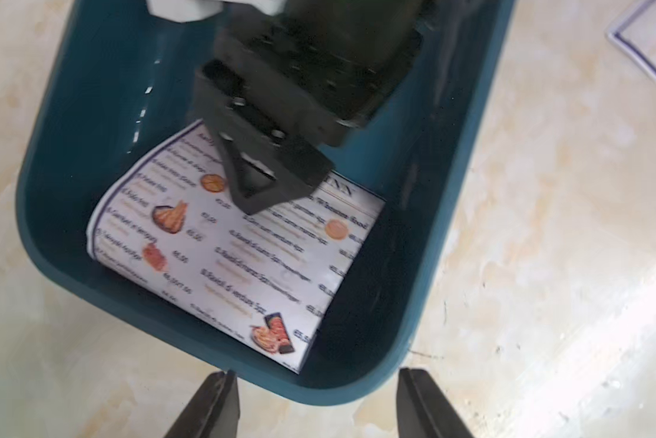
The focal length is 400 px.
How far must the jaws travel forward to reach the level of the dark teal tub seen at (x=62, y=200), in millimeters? Around 156 millimeters to go.
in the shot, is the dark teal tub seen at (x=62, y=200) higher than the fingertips Yes.
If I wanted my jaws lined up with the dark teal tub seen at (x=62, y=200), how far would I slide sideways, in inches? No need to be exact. Probably 6 inches to the left.
